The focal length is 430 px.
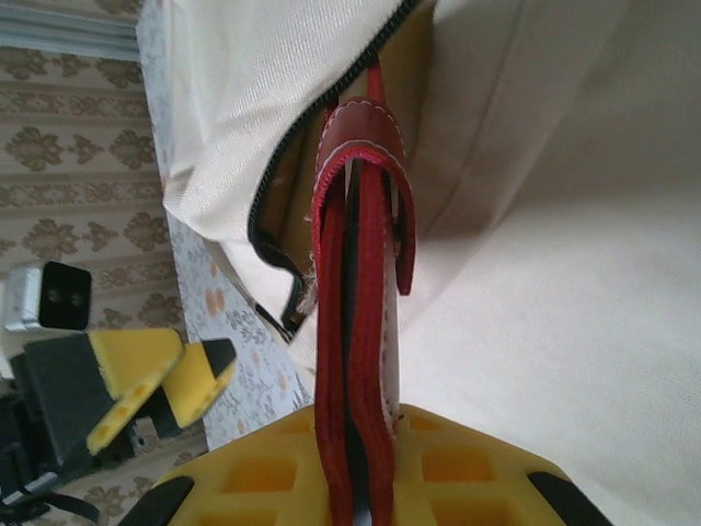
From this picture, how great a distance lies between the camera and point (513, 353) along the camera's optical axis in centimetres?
16.3

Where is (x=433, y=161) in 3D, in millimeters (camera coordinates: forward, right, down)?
(155, 29, -37)

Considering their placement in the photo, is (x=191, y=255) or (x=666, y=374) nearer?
(x=666, y=374)

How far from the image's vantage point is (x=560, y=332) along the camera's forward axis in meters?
0.15

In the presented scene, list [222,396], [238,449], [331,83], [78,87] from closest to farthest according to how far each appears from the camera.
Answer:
[238,449] → [331,83] → [222,396] → [78,87]

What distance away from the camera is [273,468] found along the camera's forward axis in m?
0.07

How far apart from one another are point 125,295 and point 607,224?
73.5 cm

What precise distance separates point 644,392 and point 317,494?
117 mm

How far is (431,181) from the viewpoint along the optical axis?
0.16 metres

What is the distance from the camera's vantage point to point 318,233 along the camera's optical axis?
0.07 metres

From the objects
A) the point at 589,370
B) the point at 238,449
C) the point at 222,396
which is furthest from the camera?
the point at 222,396

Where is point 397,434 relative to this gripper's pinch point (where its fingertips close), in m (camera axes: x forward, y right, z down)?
(-0.018, 0.006, -0.005)

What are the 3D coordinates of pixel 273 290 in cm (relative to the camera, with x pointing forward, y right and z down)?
(20.0, -3.7, 1.3)

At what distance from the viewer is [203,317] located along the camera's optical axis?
597 mm

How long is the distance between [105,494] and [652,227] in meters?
0.81

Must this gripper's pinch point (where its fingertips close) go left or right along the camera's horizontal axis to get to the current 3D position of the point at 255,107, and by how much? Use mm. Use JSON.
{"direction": "left", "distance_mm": 33}

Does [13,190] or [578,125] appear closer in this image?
[578,125]

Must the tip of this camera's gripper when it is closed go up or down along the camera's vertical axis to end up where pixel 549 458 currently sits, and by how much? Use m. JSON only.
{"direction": "down", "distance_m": 0.037}

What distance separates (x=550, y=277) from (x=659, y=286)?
3.2 cm

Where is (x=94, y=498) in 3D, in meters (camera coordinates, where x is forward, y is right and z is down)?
(0.651, -0.399, 0.362)

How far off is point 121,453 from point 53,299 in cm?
10.0

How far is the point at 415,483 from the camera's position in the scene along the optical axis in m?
0.06

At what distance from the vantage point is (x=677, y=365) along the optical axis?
122 mm

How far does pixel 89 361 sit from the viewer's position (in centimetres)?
19.7

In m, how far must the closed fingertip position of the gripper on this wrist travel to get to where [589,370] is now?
0.09

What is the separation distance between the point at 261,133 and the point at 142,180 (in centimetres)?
68.8

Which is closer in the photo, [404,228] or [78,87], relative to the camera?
[404,228]
